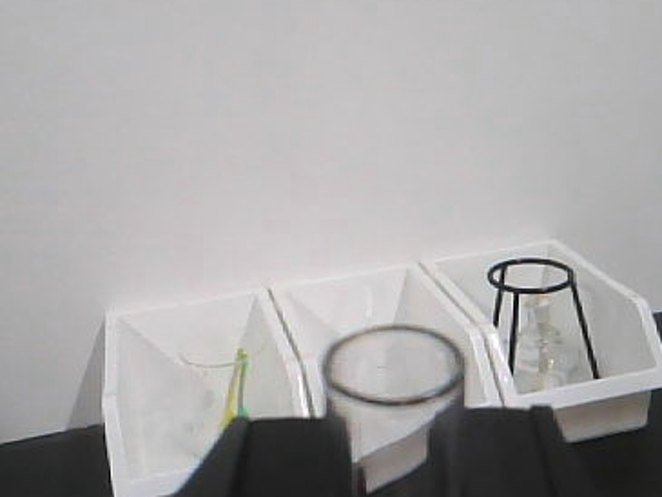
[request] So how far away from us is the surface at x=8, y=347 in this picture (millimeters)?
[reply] 853 millimeters
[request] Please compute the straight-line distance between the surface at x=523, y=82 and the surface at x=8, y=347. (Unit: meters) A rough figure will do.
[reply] 0.55 meters
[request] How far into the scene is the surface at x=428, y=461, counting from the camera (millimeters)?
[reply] 105 millimeters
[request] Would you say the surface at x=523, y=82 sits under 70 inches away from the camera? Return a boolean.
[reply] True
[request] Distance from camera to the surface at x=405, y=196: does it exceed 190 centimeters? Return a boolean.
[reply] False
